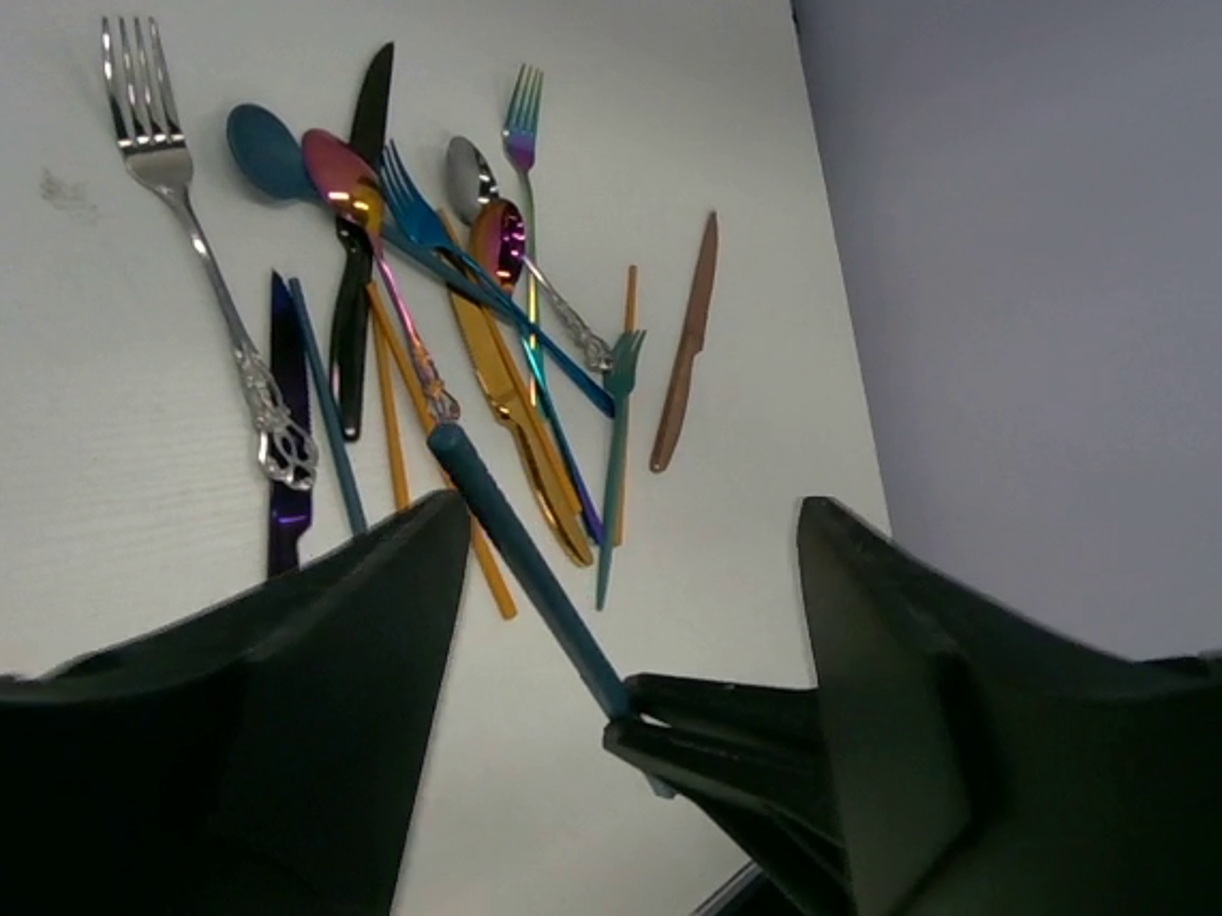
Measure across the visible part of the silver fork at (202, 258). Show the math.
Actual size: about 20.1 cm
Opposite edges: (115, 29), (288, 483)
Apparent size = sqrt((288 - 115)^2 + (483 - 29)^2) = 486 px
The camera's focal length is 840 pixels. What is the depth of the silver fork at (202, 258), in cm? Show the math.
Depth = focal length * actual size / apparent size = 840 * 20.1 / 486 = 34.7 cm
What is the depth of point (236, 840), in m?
0.07
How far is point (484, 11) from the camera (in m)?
0.49
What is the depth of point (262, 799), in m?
0.07
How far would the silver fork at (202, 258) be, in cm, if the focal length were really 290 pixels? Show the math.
Depth = focal length * actual size / apparent size = 290 * 20.1 / 486 = 12.0 cm
